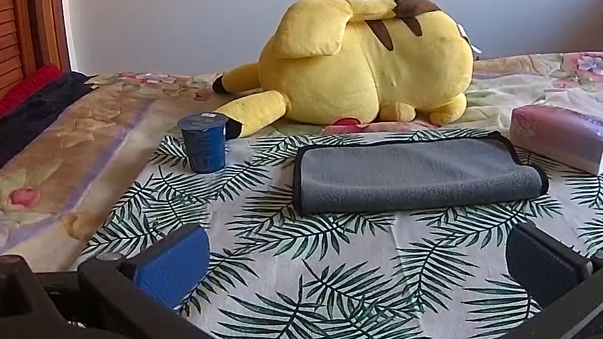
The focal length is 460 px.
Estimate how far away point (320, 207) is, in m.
0.47
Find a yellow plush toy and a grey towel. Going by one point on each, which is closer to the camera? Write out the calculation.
Yellow plush toy: at (362, 76), depth ≈ 76.6 cm
Grey towel: at (412, 178), depth ≈ 53.7 cm
Depths: 53.7 < 76.6
Answer: grey towel
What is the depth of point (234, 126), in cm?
67.5
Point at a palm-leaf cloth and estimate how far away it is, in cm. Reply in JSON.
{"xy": [331, 286], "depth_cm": 37.0}
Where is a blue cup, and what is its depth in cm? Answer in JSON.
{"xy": [203, 141], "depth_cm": 55.4}
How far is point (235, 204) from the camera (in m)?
0.50
